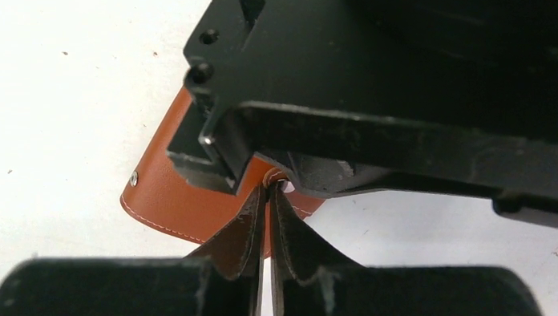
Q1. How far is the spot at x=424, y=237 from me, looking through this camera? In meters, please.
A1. 0.211 meters.

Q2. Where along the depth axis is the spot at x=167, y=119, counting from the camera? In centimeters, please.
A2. 13.3 centimeters.

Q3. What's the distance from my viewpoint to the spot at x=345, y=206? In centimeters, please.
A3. 18.9 centimeters.

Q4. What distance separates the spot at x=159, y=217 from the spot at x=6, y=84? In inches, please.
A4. 3.1 inches.

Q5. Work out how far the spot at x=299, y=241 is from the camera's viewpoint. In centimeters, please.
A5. 8.7 centimeters.

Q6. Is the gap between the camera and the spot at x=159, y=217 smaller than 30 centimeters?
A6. Yes.

